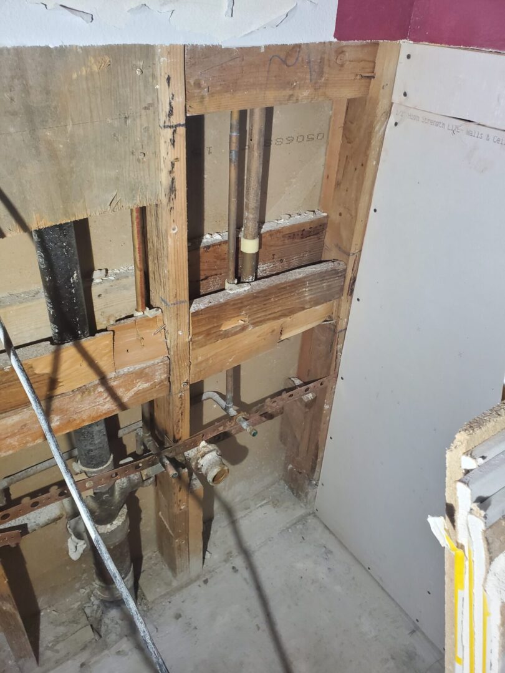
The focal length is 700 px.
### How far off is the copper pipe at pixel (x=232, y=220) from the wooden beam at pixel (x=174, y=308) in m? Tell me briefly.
0.20 metres or so.

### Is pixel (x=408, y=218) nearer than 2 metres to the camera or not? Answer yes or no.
Yes

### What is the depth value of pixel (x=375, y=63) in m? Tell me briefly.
Roughly 1.27 metres from the viewpoint.

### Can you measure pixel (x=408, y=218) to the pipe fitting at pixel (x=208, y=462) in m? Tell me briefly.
Just about 0.62 metres.

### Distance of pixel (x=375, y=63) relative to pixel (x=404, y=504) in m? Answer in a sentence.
My estimate is 0.92 metres.

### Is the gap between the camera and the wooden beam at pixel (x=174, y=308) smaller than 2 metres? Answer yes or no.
Yes

